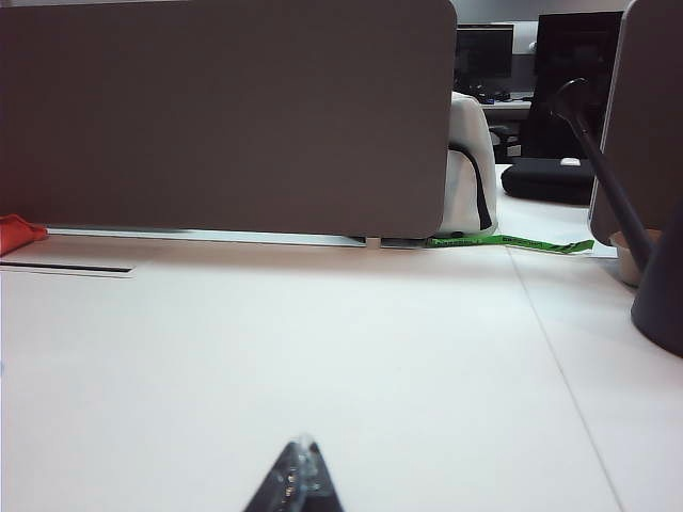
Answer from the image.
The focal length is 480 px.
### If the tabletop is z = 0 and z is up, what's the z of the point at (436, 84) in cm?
23.5

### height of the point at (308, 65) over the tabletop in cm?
25.9

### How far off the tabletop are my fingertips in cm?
18.9

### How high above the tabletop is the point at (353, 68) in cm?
25.5

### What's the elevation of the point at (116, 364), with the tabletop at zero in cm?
0.0

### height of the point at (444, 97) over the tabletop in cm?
21.9

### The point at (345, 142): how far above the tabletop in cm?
16.0

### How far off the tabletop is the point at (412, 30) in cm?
29.7

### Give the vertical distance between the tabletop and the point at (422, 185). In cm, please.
10.2

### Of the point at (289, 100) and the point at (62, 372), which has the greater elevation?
point at (289, 100)

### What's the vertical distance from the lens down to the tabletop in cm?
25.8

